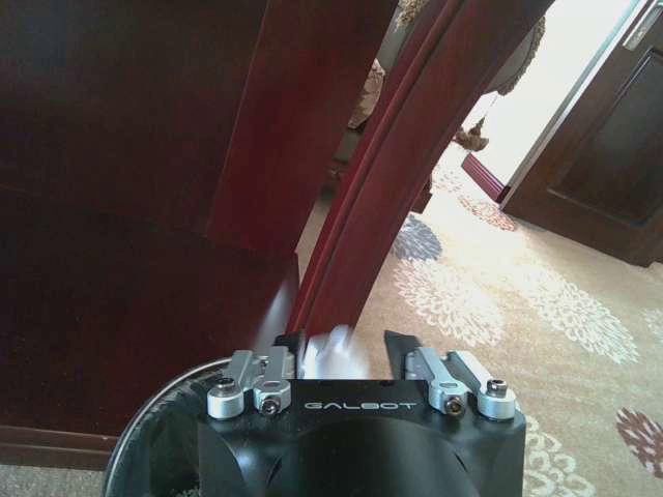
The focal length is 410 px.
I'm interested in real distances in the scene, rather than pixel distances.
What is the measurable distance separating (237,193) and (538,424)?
0.740m

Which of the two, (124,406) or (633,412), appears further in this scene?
(633,412)

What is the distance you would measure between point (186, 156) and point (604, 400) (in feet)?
3.505

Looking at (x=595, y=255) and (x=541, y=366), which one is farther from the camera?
(x=595, y=255)

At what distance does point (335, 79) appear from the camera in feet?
2.122

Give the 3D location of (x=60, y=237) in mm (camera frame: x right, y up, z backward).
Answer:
(-431, 21, -648)

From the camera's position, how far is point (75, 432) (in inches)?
17.11

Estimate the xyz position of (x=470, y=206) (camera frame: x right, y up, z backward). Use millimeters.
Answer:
(624, 193, -1759)

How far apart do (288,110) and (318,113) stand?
5.0 centimetres

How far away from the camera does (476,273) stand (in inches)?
48.85

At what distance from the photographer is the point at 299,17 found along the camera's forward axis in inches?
23.34

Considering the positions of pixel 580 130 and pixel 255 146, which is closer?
pixel 255 146

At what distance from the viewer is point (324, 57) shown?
62.7 cm

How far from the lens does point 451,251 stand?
1.311 metres

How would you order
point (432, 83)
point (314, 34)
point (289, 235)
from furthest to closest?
point (289, 235) > point (314, 34) > point (432, 83)

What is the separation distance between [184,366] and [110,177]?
366 mm

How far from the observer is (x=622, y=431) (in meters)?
0.878

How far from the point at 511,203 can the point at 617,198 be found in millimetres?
454

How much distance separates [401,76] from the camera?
32.3 cm

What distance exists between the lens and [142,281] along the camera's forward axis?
0.642 meters

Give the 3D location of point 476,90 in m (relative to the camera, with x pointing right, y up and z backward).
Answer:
(0.120, 0.129, -0.324)

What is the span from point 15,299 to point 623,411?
122.0cm

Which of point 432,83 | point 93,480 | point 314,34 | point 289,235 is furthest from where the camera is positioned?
point 289,235
